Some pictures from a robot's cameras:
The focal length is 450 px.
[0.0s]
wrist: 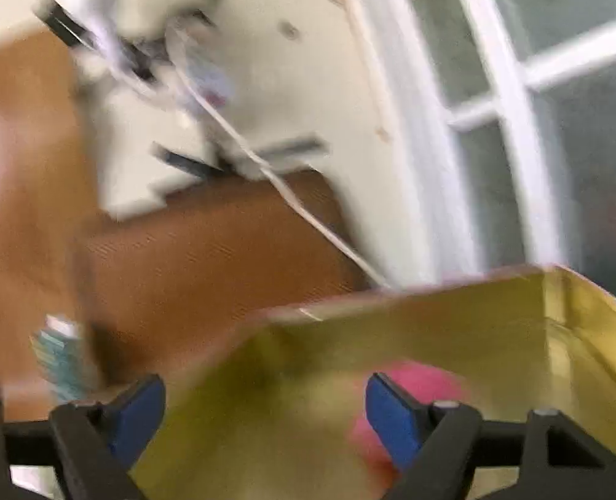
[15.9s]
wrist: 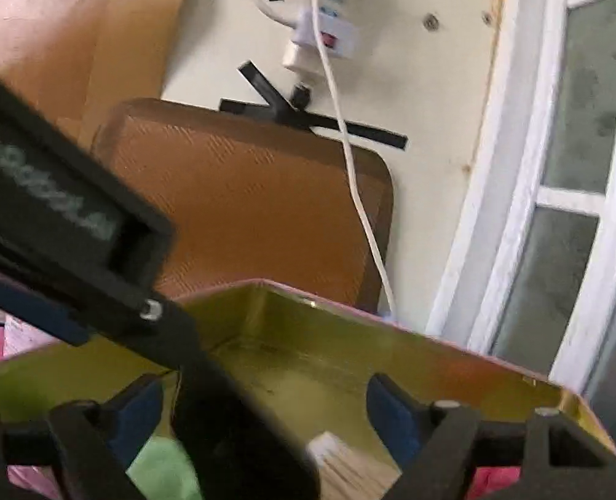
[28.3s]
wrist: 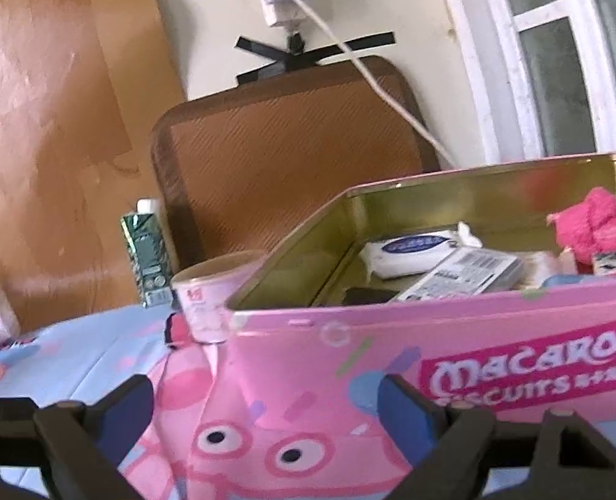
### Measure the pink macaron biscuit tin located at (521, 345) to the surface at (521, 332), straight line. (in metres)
approx. 0.006 m

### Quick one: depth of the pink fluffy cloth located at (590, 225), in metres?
approx. 0.286 m

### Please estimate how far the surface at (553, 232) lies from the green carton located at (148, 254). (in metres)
approx. 0.443 m

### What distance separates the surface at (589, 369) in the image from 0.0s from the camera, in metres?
approx. 0.279 m

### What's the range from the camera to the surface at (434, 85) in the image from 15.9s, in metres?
approx. 0.548 m

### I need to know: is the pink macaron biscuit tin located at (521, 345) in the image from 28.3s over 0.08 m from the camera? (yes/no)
yes

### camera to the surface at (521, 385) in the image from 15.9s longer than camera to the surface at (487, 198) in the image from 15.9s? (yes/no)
no

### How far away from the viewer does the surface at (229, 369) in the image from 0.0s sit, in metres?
approx. 0.374 m

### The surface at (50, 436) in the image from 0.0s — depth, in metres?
approx. 0.076 m

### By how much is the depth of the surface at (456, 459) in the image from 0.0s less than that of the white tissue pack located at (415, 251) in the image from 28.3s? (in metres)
0.316 m

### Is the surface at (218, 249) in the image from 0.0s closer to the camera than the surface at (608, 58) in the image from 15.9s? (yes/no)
no

